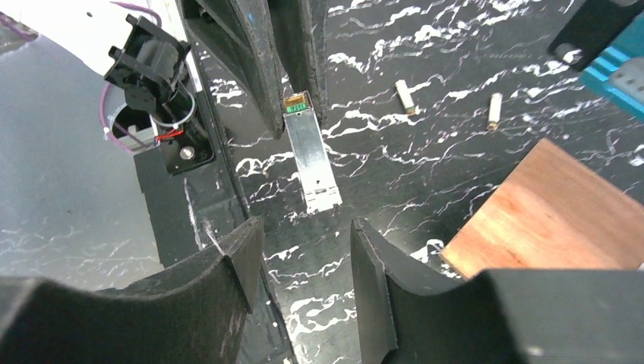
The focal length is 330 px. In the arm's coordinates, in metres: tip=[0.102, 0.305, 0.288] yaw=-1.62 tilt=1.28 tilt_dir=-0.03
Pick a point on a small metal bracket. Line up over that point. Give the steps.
Small metal bracket: pixel (320, 193)
Going straight down, the gripper lands at: (330, 288)
Gap right in the picture ≈ 0.009 m, ignoring height (the point only appears left of the landing spot because of the viewpoint)
Gap up in the picture ≈ 0.006 m
Picture right, in the arm's axes = (cos(yaw), sin(yaw)) = (cos(-1.62), sin(-1.62)) = (-0.049, -0.999)
Picture up, in the arm's axes = (-sin(yaw), cos(yaw)) = (0.999, -0.049)
Move = gap right · picture right + gap up · picture up = 0.009 · (-0.049, -0.999) + 0.006 · (0.999, -0.049) = (0.006, -0.009) m
Goal = tip + move = (0.102, 0.305) + (0.006, -0.009) = (0.108, 0.296) m
Length of the move = √(0.006² + (-0.009)²) = 0.011 m
Lined up before moving (within 0.02 m)? 0.011 < 0.02, so yes
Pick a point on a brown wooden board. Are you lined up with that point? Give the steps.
Brown wooden board: pixel (557, 220)
Going straight down, the gripper lands at: (330, 288)
Gap right in the picture ≈ 0.282 m
Gap up in the picture ≈ 0.073 m
Picture right, in the arm's axes = (cos(yaw), sin(yaw)) = (cos(-1.62), sin(-1.62)) = (-0.049, -0.999)
Picture up, in the arm's axes = (-sin(yaw), cos(yaw)) = (0.999, -0.049)
Move = gap right · picture right + gap up · picture up = 0.282 · (-0.049, -0.999) + 0.073 · (0.999, -0.049) = (0.059, -0.285) m
Goal = tip + move = (0.102, 0.305) + (0.059, -0.285) = (0.161, 0.020) m
Length of the move = √(0.059² + (-0.285)²) = 0.291 m
Lined up (within 0.02 m)? 0.291 ≥ 0.02, so no
